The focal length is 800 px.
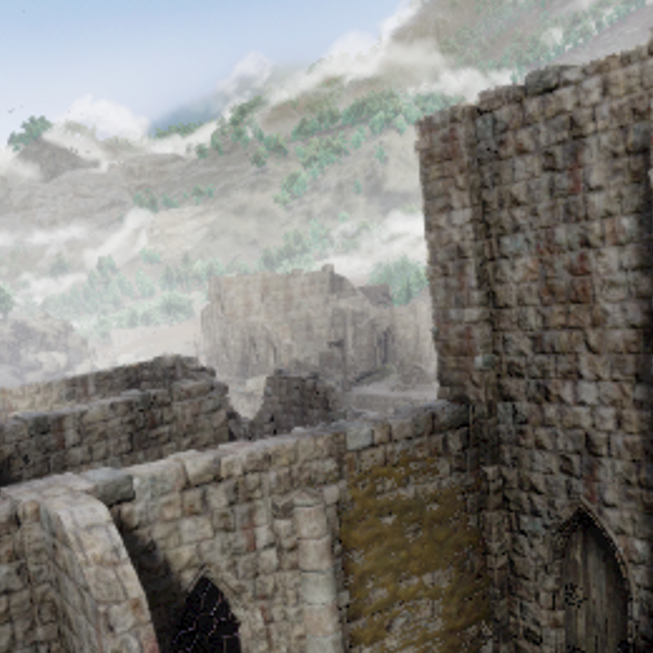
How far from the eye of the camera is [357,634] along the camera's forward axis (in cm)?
1562

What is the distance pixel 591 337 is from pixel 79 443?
33.3 feet

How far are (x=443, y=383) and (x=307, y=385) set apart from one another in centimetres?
1912

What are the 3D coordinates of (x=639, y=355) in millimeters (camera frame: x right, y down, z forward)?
(5181, 618, 15116)

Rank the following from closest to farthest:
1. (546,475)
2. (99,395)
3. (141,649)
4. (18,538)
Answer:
(141,649), (18,538), (546,475), (99,395)

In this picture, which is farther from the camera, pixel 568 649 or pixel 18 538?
pixel 568 649

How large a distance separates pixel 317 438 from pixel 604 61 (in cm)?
795

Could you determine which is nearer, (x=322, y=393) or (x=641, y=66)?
(x=641, y=66)

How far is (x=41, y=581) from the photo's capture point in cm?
1155

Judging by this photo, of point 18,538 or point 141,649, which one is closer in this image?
point 141,649

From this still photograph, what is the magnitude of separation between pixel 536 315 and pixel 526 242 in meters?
1.41

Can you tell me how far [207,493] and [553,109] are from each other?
9268 millimetres

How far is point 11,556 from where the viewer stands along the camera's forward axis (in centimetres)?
1149

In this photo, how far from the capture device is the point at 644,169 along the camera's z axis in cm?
1479

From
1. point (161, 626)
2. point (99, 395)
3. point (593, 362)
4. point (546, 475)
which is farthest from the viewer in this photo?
point (99, 395)

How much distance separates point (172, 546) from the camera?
1322 centimetres

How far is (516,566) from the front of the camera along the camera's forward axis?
17.7 m

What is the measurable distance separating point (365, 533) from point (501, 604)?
409 centimetres

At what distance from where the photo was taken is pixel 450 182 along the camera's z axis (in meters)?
17.6

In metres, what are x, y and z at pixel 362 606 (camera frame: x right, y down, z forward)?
(0.66, 5.56, 15.71)

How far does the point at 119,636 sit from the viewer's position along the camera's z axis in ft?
32.3

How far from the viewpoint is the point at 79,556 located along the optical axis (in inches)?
405

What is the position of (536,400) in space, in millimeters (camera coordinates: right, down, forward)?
(3982, 1579, 16931)
